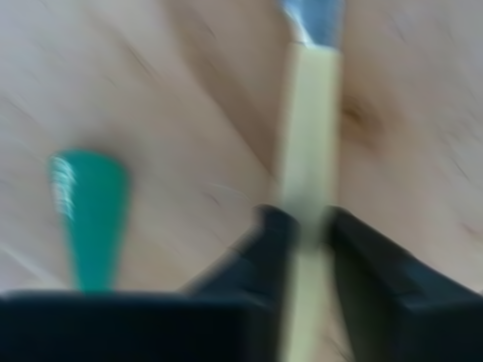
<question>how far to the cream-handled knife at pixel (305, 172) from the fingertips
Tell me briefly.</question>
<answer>Approximately 1.8 centimetres.</answer>
